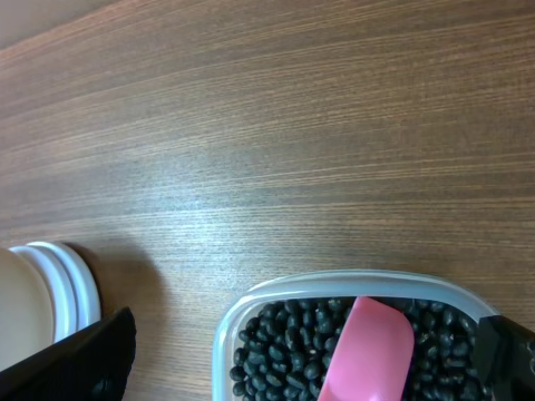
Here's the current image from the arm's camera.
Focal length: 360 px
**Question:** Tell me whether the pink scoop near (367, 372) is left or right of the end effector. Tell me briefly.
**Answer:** Right, no doubt.

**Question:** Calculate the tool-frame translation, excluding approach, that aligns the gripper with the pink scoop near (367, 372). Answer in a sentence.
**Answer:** Shift 2.6 centimetres to the right and 7.2 centimetres down.

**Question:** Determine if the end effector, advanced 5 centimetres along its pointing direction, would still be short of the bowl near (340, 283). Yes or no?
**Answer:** yes

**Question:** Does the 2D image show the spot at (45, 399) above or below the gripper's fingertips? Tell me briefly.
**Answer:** In the 2D image, the spot at (45, 399) is below the gripper's fingertips.

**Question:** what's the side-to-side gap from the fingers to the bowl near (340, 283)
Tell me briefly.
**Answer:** 1.5 centimetres to the right or so.

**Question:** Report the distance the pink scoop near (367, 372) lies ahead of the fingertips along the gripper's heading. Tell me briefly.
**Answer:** Approximately 4.7 centimetres.

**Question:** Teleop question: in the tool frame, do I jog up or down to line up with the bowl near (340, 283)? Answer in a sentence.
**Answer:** In the gripper's own frame, pointing straight at the bowl near (340, 283) requires the gripper to move down.

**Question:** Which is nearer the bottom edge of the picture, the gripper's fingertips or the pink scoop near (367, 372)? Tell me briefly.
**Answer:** The pink scoop near (367, 372) is nearer the bottom of the picture than the gripper's fingertips.

